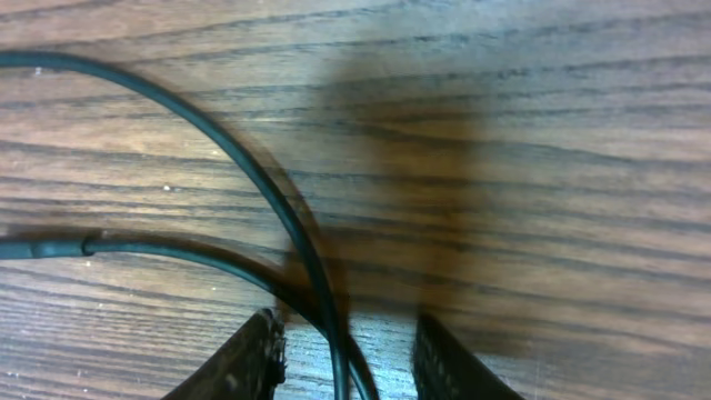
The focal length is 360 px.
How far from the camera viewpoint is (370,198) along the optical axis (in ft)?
0.301

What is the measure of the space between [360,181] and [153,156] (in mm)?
58

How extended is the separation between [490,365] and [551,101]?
69 mm

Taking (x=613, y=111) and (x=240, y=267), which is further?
(x=240, y=267)

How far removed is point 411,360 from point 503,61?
80 millimetres

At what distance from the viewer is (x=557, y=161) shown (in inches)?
3.28

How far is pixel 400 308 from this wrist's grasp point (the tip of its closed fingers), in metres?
0.014

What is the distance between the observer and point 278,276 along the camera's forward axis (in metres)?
0.101

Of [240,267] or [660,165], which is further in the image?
[240,267]

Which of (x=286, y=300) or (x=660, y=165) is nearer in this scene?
(x=660, y=165)

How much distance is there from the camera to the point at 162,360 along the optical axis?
0.114m

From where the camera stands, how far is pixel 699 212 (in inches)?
3.19

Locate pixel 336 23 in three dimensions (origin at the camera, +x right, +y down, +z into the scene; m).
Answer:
(-0.004, -0.041, 0.084)

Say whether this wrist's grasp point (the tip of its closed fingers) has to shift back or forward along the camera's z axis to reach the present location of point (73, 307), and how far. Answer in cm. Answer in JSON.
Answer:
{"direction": "forward", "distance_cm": 2.0}

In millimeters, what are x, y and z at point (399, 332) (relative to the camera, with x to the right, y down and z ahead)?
(13, 37, 99)

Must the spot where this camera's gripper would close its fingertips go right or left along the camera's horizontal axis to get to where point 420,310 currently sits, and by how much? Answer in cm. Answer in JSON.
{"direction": "right", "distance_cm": 1.9}

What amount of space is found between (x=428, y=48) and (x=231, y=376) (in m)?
0.078

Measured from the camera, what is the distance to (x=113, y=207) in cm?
10.4

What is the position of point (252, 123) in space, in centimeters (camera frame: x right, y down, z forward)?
(-2.5, -1.9, 9.2)

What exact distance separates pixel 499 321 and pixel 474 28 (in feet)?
0.238

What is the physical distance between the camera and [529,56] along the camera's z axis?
0.260 ft

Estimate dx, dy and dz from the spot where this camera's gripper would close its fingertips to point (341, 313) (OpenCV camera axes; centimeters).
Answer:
(-0.3, -0.3, 0.6)

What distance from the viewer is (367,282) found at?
0.097 meters

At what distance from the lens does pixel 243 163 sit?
0.307ft

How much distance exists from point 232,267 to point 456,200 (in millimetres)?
63
